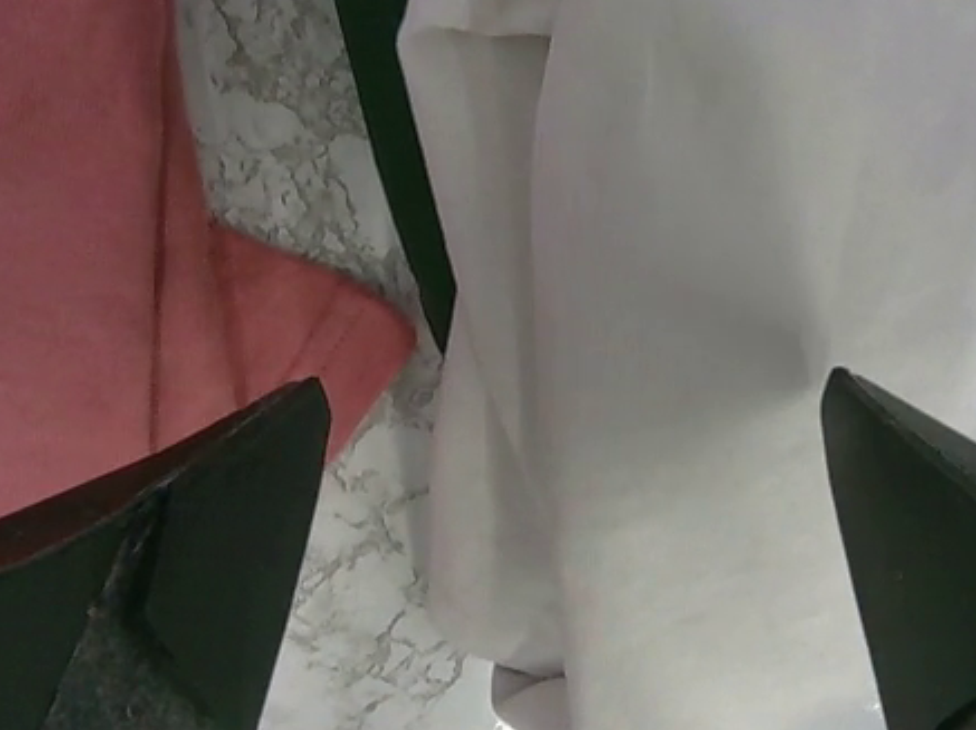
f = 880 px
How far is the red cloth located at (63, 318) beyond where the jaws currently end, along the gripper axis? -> Moving straight along its axis, the tool tip reaches the level of the red cloth located at (63, 318) after 1.1 cm.
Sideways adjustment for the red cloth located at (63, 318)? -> For the fingers to line up with the red cloth located at (63, 318), the hand should shift 8.8 cm to the left.
